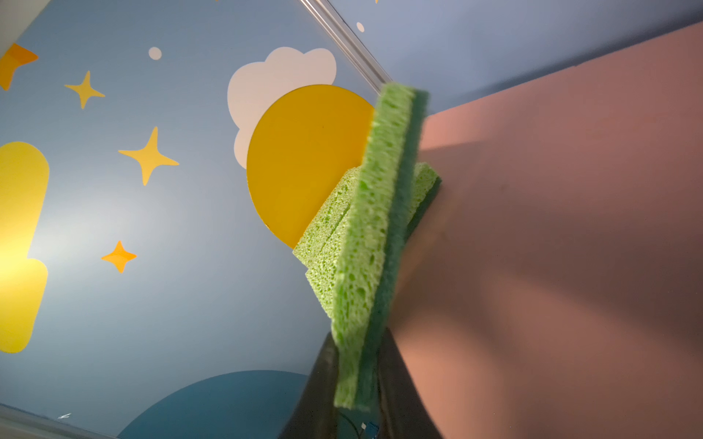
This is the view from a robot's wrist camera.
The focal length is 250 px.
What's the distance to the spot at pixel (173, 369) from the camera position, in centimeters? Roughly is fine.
60 cm.

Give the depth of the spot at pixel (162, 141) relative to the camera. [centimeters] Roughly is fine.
51 cm.

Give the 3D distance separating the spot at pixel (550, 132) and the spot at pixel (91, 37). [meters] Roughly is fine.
0.70 m.

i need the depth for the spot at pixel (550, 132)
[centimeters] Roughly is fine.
14 cm.

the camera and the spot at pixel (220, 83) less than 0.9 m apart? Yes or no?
Yes.

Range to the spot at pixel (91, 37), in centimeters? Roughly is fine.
44 cm.

